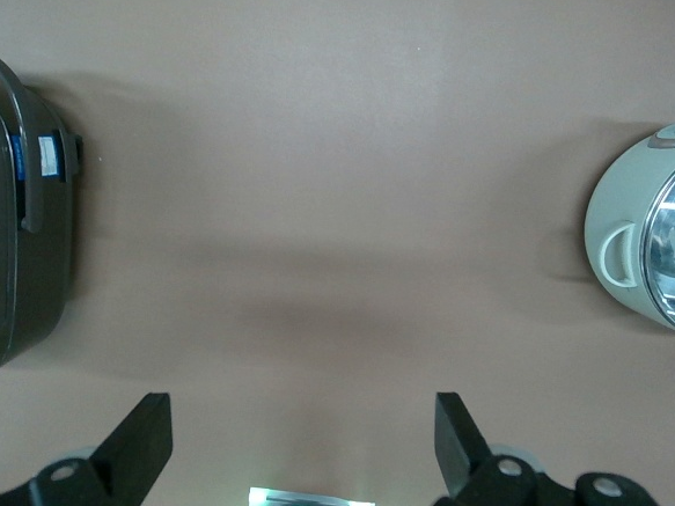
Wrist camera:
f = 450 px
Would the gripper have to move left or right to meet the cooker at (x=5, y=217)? left
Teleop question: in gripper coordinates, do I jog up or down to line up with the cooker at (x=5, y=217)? up
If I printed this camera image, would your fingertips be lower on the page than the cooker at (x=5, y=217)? yes
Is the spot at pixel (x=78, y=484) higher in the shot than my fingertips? no
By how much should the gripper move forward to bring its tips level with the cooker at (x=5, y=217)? approx. 30.0 centimeters
